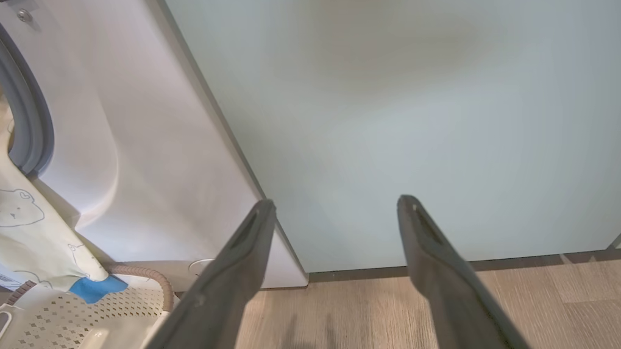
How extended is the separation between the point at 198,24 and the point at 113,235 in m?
0.320

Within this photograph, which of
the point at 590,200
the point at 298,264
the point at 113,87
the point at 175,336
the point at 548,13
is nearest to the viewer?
the point at 175,336

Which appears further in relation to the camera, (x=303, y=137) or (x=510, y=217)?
(x=510, y=217)

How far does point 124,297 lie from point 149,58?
44.6 centimetres

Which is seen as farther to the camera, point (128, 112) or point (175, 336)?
point (128, 112)

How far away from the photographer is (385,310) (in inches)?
18.00

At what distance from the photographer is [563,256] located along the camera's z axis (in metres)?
0.444

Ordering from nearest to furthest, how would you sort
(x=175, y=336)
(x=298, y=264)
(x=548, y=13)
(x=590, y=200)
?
(x=175, y=336) < (x=548, y=13) < (x=590, y=200) < (x=298, y=264)

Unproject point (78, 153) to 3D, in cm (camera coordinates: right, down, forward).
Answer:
(-23.2, -2.1, 31.1)

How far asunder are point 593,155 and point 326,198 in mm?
254

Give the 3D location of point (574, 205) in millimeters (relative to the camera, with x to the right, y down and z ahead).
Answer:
(289, 35, 298)

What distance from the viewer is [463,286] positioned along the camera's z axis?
0.070m

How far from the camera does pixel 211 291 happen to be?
7.2 cm

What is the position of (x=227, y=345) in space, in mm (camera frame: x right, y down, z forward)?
(-19, 40, 71)

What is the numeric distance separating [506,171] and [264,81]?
23.4 centimetres

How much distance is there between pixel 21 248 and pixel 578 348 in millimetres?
734

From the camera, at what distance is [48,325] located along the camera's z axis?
19.47 inches

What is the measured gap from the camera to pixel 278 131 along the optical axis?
0.248 metres

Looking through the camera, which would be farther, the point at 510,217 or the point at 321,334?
the point at 321,334

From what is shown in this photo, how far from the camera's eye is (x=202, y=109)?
0.779 feet

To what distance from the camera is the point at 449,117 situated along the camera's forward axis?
227 mm

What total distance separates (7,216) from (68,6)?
1.006 feet

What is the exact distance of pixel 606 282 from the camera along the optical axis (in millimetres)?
405
